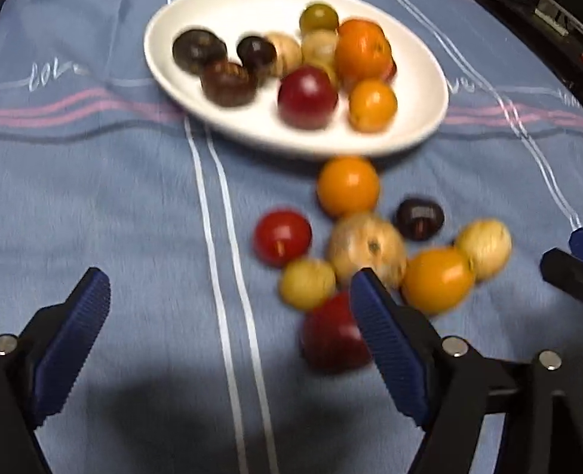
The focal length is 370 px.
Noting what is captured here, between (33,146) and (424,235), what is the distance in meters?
0.265

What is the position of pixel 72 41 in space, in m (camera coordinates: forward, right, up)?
(0.264, -0.203, 0.180)

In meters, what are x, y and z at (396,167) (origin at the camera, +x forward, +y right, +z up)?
(0.254, 0.076, 0.047)

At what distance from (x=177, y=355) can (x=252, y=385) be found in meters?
0.038

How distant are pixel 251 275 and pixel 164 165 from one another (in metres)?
0.086

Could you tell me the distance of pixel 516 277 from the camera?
224 millimetres

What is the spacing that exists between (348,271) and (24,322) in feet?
0.554

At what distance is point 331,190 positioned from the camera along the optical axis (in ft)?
0.670

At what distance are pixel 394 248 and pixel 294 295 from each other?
0.058 meters

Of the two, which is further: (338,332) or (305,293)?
(305,293)

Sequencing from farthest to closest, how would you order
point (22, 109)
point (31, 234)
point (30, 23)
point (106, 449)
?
point (30, 23) → point (22, 109) → point (31, 234) → point (106, 449)

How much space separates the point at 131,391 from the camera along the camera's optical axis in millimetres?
150

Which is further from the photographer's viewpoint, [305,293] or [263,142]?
[263,142]

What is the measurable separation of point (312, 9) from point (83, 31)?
8.93 inches

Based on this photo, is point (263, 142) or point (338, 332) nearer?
point (338, 332)

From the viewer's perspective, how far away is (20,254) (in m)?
0.166

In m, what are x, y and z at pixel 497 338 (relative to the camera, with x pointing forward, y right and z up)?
(0.199, 0.131, -0.068)

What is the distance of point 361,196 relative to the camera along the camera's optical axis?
202 mm

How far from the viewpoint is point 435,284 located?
176 mm

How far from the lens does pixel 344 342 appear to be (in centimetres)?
15.3

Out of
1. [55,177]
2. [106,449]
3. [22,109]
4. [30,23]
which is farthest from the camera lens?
[30,23]

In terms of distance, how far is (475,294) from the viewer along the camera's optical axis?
0.213 metres

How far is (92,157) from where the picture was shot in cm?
20.8
